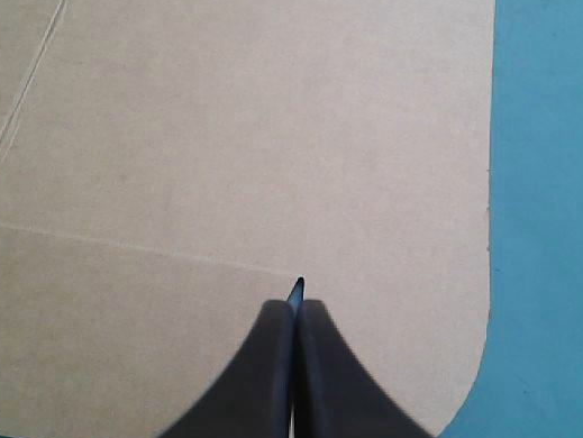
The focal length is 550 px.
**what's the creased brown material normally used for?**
It looks like cardboard, which is normally used for packing and shipping things.

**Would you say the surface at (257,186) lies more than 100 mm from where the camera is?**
Yes

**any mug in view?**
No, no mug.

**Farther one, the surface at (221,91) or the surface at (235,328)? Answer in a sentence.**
Of the surface at (221,91) and the surface at (235,328), the more distant from the viewpoint is the surface at (221,91).

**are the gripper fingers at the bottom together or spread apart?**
The fingers look closed together.

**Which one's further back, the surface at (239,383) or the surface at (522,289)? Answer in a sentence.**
Comparing the surface at (239,383) with the surface at (522,289), the object at greater depth is the surface at (522,289).

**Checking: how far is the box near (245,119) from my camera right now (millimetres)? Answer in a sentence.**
The distance from the camera to the box near (245,119) comes out to 330 mm.

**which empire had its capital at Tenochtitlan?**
The Aztec Empire

